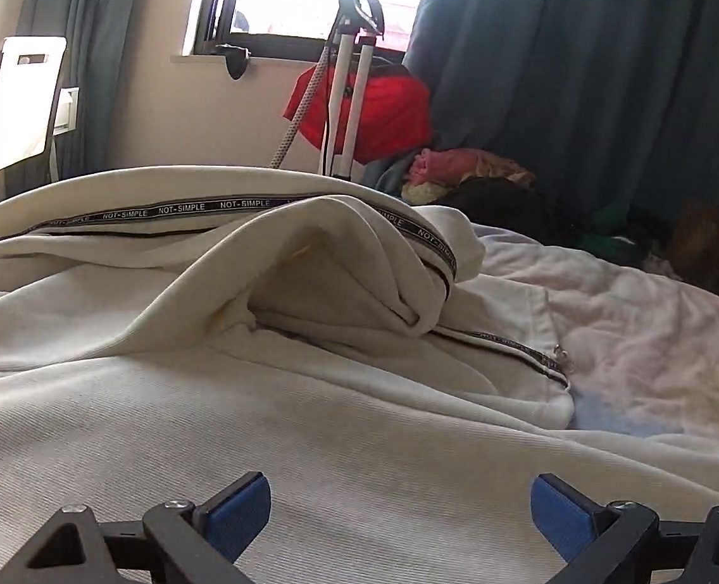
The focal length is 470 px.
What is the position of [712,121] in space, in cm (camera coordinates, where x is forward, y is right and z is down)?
(132.6, 129.6, -71.8)

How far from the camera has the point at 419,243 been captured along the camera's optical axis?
33.6 centimetres

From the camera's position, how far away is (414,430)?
8.42 inches

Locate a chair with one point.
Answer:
(19, 108)

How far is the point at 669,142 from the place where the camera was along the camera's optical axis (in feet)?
4.566

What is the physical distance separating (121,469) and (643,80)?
5.883 ft

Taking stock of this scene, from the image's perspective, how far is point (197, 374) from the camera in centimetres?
22.4

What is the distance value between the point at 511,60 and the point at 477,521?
1.539 m

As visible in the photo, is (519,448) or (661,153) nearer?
(519,448)

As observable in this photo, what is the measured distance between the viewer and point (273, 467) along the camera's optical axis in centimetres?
18.5

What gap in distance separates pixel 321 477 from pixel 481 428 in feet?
0.279

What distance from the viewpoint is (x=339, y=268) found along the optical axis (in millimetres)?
308

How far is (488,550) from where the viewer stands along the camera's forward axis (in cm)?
16.7

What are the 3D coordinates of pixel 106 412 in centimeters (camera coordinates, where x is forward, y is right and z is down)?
(18.5, -11.5, 4.9)

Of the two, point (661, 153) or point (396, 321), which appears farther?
point (661, 153)

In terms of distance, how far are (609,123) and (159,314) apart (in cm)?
162.5

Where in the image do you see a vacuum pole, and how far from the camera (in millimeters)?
(359, 96), 1187 millimeters

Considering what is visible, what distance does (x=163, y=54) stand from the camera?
1.567 meters
